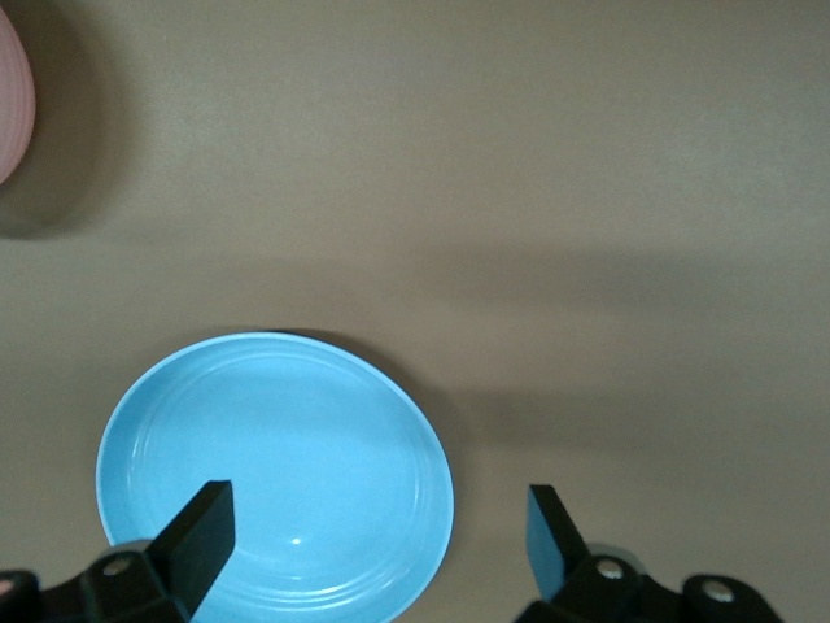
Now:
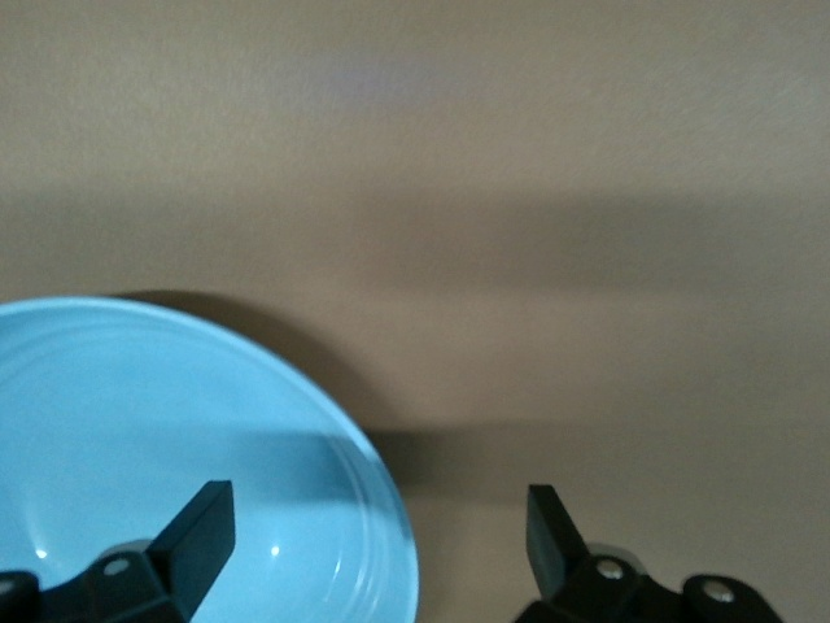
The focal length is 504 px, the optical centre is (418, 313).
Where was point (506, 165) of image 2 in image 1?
[516, 265]
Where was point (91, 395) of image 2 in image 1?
[255, 390]
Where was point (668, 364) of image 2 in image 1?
[609, 385]
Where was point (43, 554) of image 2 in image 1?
hidden
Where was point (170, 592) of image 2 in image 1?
on the gripper
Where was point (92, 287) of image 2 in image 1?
[262, 324]
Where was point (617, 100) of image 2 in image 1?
[581, 233]
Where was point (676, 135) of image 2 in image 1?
[614, 253]
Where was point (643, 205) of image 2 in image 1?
[595, 291]
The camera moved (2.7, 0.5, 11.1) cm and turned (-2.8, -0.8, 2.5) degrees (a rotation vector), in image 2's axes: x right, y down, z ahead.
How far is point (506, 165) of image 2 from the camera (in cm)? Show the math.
Match in image 1: (516, 265)
Lens distortion: small
Without the rotation = (516, 265) rotated by (2.8, 0.8, -2.5) degrees = (521, 235)
Shift in y = 235 − 165 = 70 px
Pixels from centre = 235 − 313 = -78 px
Depth = (focal length × move down − pixels from centre × move ahead) / shift = (504 × 0.5 − (-78) × 11.1) / 70 = (252 − (-865.8)) / 70 = 1117.8 / 70 = 16.0 cm
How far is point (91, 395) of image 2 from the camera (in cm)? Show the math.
Match in image 1: (255, 390)
Lens distortion: small
Without the rotation = (255, 390) rotated by (2.8, 0.8, -2.5) degrees = (267, 371)
Shift in x = 267 − 91 = 176 px
Pixels from centre = 267 − 418 = -151 px
Depth = (focal length × move right − pixels from centre × move ahead) / shift = (504 × 2.7 − (-151) × 11.1) / 176 = (1360.8 − (-1676.1)) / 176 = 3036.9 / 176 = 17.3 cm
